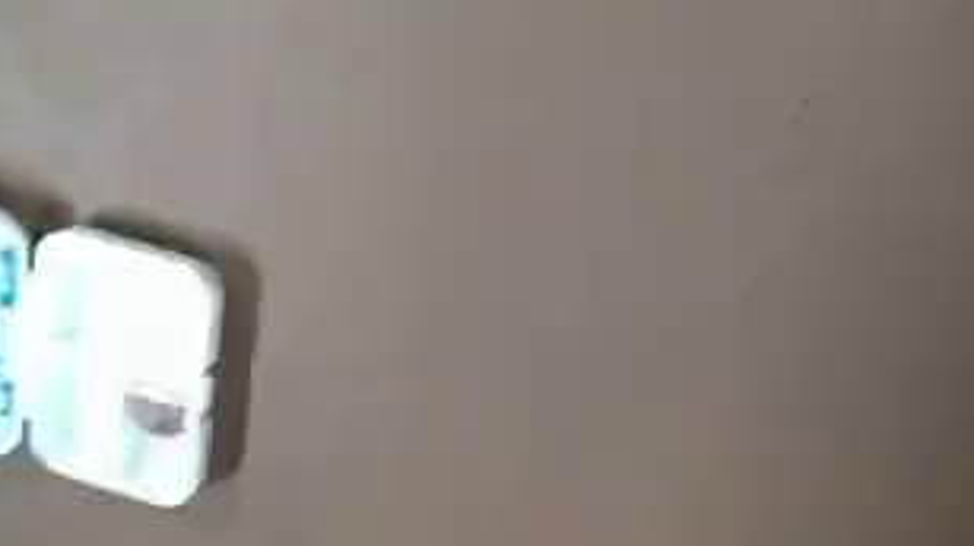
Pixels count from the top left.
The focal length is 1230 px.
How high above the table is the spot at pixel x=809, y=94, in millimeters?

Its height is 0 millimeters.

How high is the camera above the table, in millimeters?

The camera is at 435 millimeters.

